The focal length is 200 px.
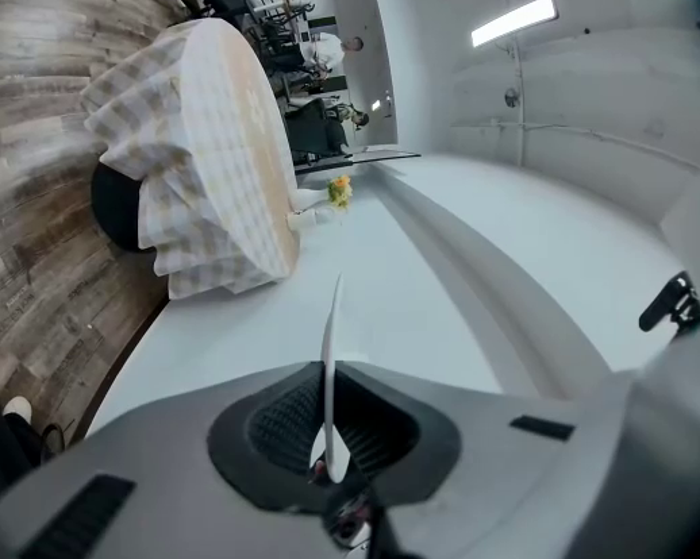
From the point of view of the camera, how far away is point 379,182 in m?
2.02

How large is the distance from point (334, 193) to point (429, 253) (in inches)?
20.18

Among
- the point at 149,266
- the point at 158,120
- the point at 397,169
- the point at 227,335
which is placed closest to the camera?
the point at 158,120

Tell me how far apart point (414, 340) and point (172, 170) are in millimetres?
697

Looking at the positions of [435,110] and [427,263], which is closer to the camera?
[427,263]

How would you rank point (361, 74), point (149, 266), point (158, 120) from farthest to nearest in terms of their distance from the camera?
point (361, 74) > point (149, 266) > point (158, 120)

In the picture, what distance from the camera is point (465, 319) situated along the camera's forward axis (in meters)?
0.59

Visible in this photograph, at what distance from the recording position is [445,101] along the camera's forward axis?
7.598ft

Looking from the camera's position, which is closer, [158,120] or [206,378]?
[158,120]

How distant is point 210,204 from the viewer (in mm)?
317

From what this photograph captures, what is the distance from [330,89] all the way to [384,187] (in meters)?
4.20

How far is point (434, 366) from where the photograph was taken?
49.5cm

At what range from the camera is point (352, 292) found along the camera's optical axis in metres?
0.75

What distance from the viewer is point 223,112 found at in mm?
341

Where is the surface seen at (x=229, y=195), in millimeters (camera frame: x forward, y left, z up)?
(379, 267, 185)

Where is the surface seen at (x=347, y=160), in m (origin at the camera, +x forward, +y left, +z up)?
(1.470, -0.002, 0.955)

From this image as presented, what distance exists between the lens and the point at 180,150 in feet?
0.78

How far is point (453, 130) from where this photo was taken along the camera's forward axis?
2538 millimetres

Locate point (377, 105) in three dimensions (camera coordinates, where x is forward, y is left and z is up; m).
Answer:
(4.041, -0.821, 4.273)

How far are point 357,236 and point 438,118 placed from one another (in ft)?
9.63

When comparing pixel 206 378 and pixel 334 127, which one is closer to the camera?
pixel 206 378

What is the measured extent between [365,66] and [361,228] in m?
5.29

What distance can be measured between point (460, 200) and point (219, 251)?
1059mm
